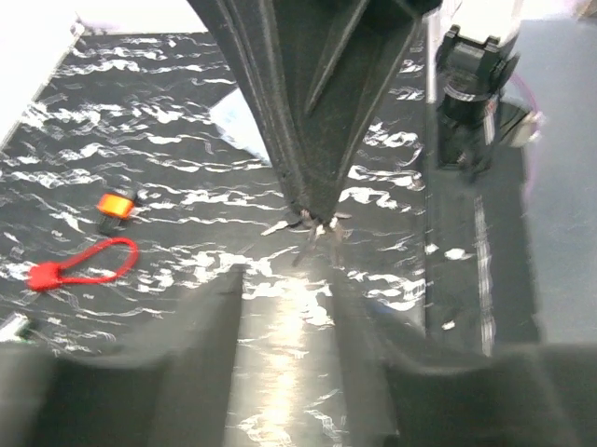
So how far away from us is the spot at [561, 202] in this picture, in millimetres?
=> That's 508 mm.
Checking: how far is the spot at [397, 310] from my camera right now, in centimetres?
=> Maybe 46 cm.
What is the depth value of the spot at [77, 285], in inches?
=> Maybe 21 in.
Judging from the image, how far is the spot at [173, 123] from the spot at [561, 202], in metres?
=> Approximately 0.58 m.
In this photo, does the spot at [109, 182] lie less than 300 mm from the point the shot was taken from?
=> No
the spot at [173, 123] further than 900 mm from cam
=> No
